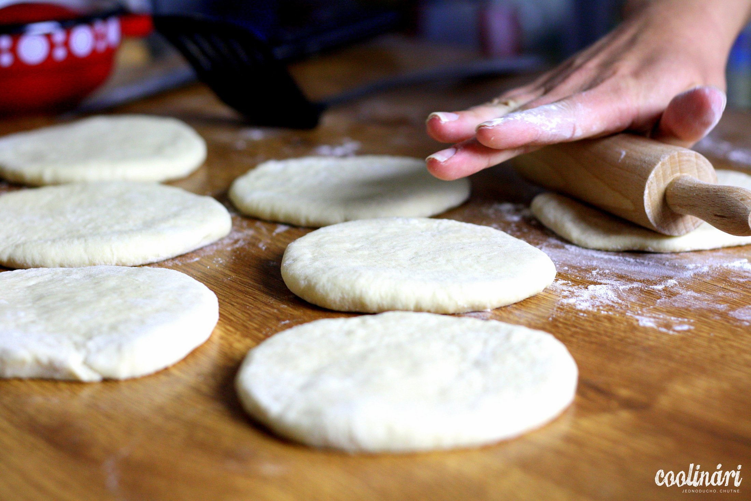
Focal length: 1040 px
### Along the viewing direction, how far away is point (591, 375)?
A) 15 in
B) 32 in
A

### How far off is the raw dough disc @ (407, 381) from whoever took this picture?
A) 1 in
B) 14 in
C) 3 in
D) 7 in
B

### So which is further, point (520, 224) or point (661, 305)?
A) point (520, 224)
B) point (661, 305)
A

### How far from the camera would you say point (608, 347) is?
A) 32 in
B) 16 in
C) 8 in
D) 4 in
B

